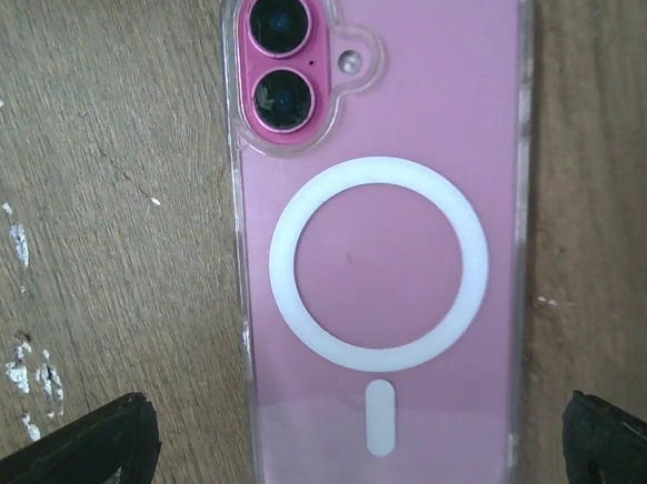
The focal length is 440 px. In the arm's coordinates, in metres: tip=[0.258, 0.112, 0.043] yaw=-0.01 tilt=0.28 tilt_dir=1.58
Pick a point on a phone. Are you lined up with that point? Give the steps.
Phone: at (379, 124)
Where the gripper would land: (361, 366)
Offset right in the picture ≈ 0.005 m
Offset up in the picture ≈ 0.067 m
Picture right, in the arm's axes = (cos(yaw), sin(yaw)) = (cos(-0.01), sin(-0.01)) = (1.000, -0.010)
Picture up, in the arm's axes = (-sin(yaw), cos(yaw)) = (0.010, 1.000)
Move = offset right × picture right + offset up × picture up = 0.005 × (1.000, -0.010) + 0.067 × (0.010, 1.000) = (0.006, 0.067) m
Target = tip + move = (0.258, 0.112) + (0.006, 0.067) = (0.264, 0.179) m
Distance to move = √(0.006² + 0.067²) = 0.067 m
Lined up (within 0.02 m)? 0.067 ≥ 0.02, so no
